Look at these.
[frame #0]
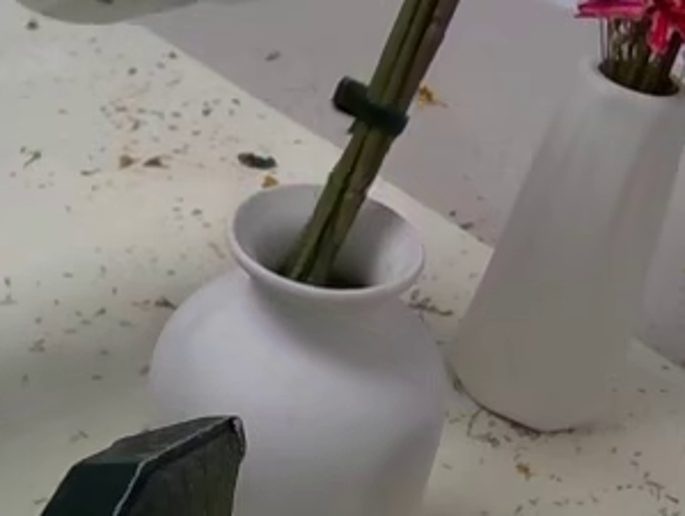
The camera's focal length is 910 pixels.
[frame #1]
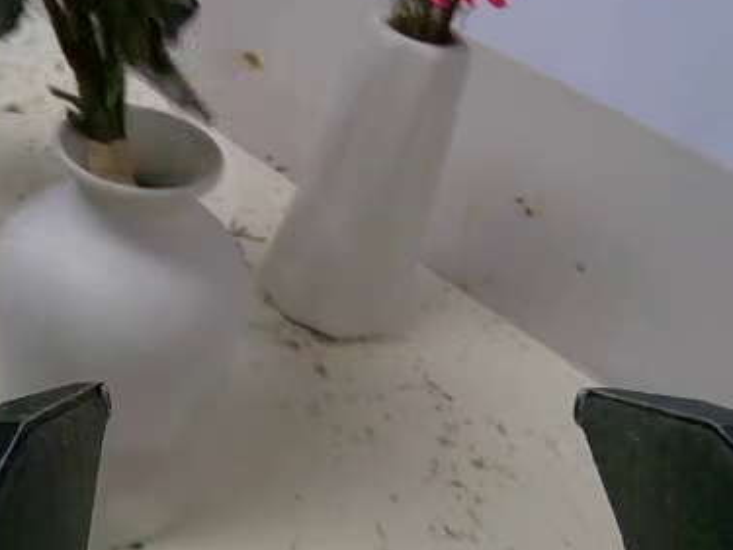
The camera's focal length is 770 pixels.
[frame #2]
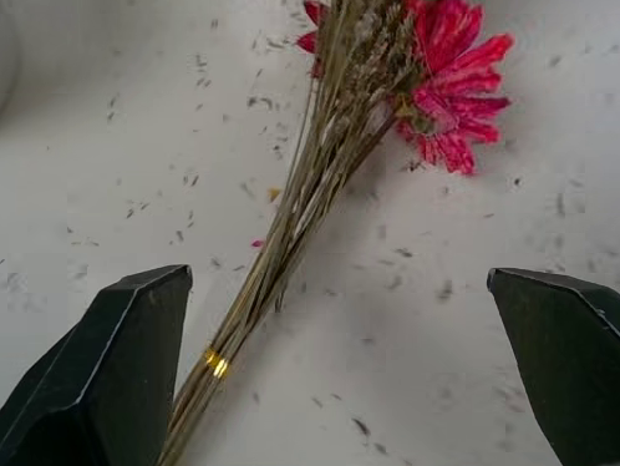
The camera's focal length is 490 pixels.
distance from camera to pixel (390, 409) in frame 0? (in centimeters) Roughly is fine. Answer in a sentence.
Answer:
It's 21 cm away.
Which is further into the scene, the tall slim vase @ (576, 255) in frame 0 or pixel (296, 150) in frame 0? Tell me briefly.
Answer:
Pixel (296, 150) in frame 0, I'd say.
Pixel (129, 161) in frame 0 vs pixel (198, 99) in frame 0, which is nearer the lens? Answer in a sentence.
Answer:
Pixel (129, 161) in frame 0 is the nearer one.
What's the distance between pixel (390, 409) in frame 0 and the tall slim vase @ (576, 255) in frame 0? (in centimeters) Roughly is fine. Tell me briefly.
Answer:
About 15 cm apart.
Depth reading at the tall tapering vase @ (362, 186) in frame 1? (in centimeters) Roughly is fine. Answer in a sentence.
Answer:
Its depth is about 34 cm.
